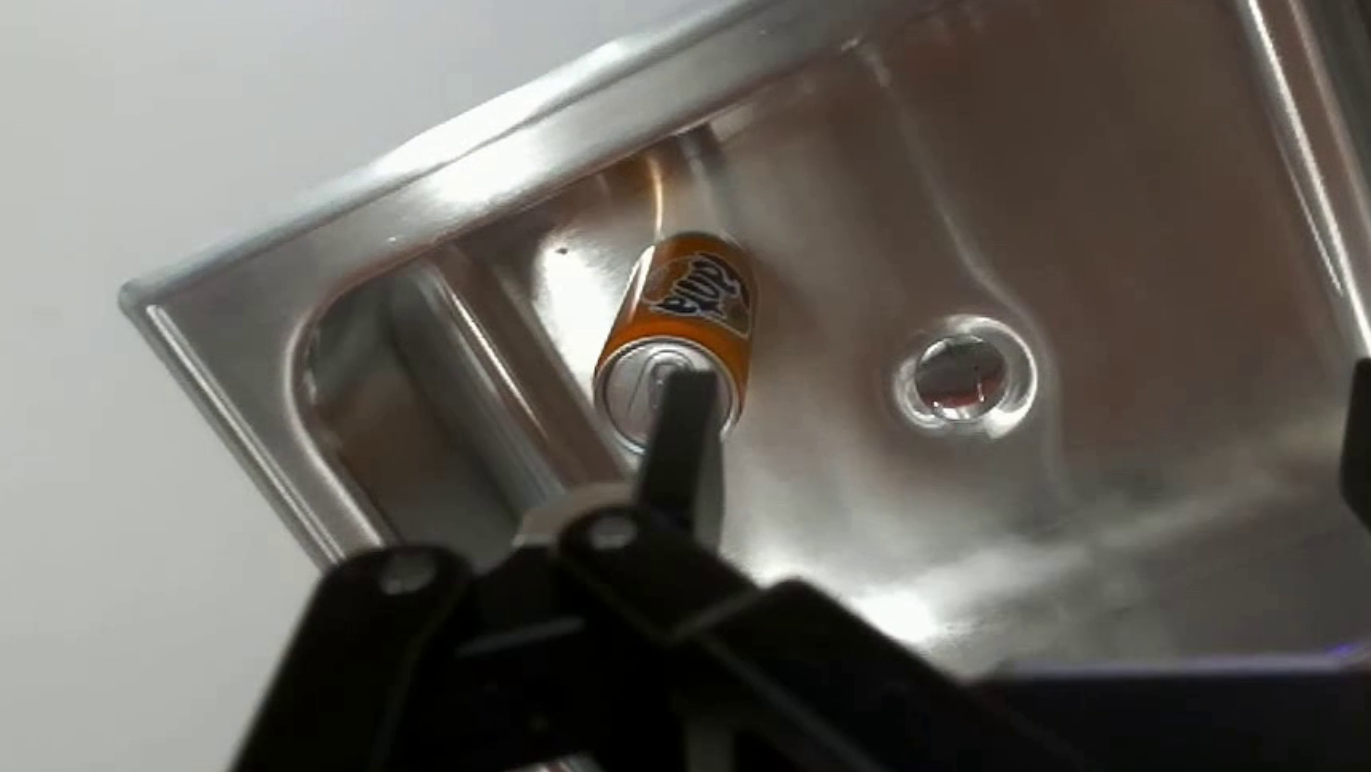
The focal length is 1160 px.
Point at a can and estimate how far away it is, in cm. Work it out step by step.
Position in the image: (686, 311)
Endpoints: (609, 331), (749, 352)
Size in pixels = sqrt((749 - 609)^2 + (352 - 331)^2) = 142 px
Physical size ≈ 5.4 cm
Depth = focal length * physical size / size in pixels = 1160 * 5.4 / 142 = 44.1 cm
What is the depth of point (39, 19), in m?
0.37
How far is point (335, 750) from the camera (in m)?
0.09
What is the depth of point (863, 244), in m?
0.52
